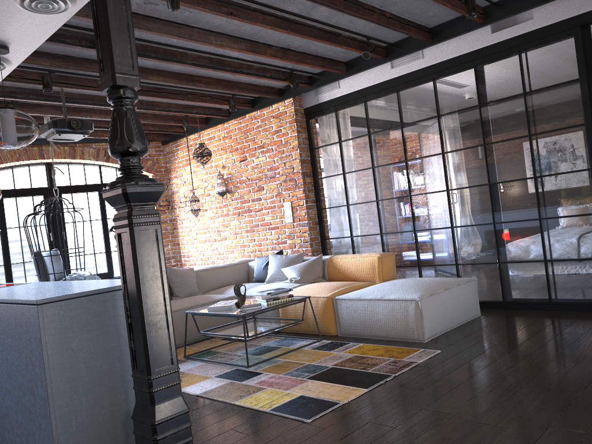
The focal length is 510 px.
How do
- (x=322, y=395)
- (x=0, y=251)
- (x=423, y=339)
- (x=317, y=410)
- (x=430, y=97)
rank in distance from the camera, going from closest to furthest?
(x=317, y=410), (x=322, y=395), (x=423, y=339), (x=430, y=97), (x=0, y=251)

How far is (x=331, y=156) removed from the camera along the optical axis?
20.1 ft

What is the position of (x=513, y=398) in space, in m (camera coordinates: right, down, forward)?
(1.12, 0.89, 2.63)

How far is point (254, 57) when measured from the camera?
200 inches

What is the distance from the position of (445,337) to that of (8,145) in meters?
3.42

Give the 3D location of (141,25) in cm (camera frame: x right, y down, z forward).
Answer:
(-115, -148, 381)

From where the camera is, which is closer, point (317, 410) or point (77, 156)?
point (317, 410)

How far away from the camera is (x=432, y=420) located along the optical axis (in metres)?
2.48

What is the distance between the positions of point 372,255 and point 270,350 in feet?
5.07

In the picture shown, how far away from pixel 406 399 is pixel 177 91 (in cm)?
438

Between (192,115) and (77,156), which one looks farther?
(77,156)

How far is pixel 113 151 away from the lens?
2.14 meters

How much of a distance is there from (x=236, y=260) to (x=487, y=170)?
3698 millimetres

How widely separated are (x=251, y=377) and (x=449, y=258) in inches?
102

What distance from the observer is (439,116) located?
5.14 m

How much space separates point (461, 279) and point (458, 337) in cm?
77

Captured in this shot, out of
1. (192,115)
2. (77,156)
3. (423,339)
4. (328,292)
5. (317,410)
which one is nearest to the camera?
(317,410)

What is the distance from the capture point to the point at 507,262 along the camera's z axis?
4.78 meters

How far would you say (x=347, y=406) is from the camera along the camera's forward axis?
2.81 metres

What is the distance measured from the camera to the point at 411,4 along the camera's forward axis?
4257mm

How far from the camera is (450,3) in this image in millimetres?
4048

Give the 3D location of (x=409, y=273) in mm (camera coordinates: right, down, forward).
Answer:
(1220, 516, 5532)
